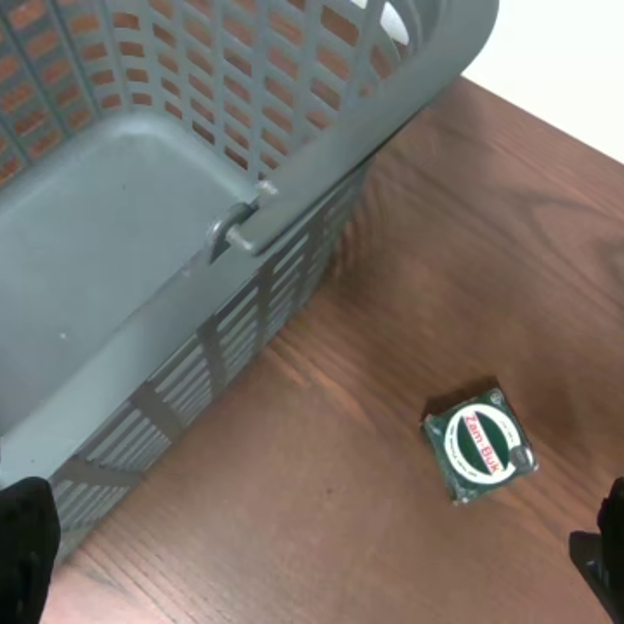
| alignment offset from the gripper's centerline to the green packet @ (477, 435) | 4.3 inches to the right / 7.2 inches down |
